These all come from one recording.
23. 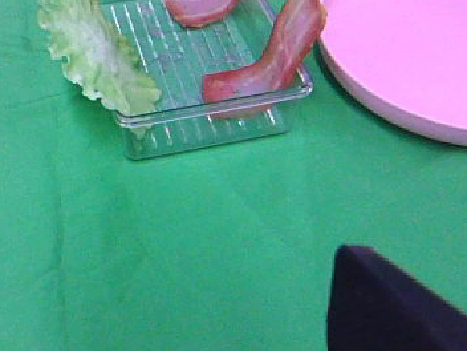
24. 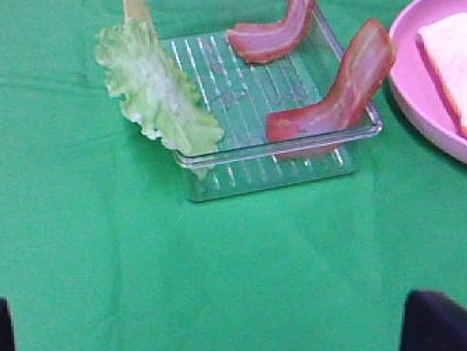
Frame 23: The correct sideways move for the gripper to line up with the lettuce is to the left.
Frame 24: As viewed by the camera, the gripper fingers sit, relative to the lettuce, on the right.
